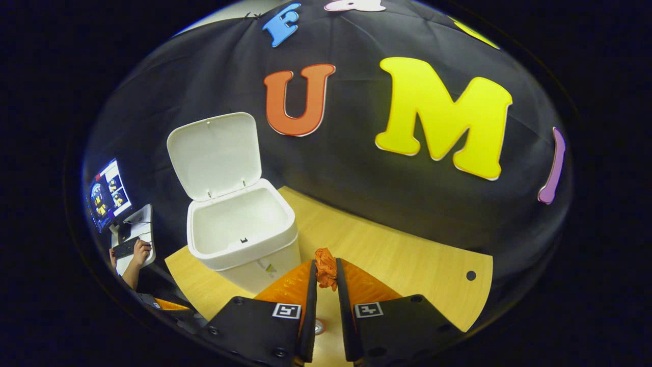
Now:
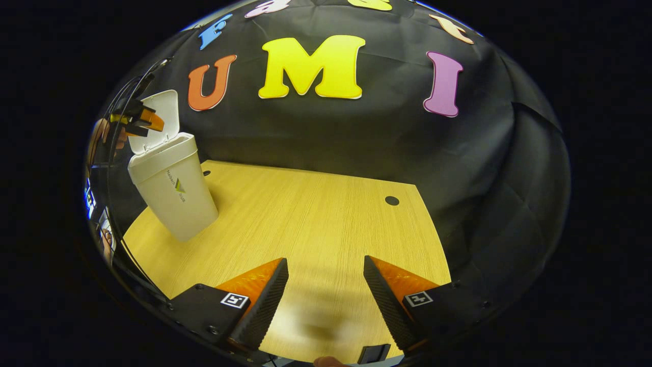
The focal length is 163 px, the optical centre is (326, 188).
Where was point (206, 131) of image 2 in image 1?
[291, 162]
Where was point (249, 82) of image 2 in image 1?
[358, 115]
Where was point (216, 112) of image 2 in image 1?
[306, 142]
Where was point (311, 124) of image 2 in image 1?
[433, 194]
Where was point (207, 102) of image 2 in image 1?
[295, 127]
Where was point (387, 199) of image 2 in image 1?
[468, 273]
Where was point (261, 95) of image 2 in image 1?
[378, 143]
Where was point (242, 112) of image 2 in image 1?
[347, 155]
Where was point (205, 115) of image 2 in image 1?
[291, 142]
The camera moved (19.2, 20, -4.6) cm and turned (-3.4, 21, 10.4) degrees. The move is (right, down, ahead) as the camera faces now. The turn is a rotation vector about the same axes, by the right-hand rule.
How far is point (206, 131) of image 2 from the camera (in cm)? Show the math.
Match in image 1: (291, 162)
Lens distortion: too large to triangulate
Estimated depth: about 56.7 cm
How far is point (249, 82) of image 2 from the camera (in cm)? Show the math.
Match in image 1: (358, 115)
Lens distortion: too large to triangulate
Estimated depth: about 42.6 cm
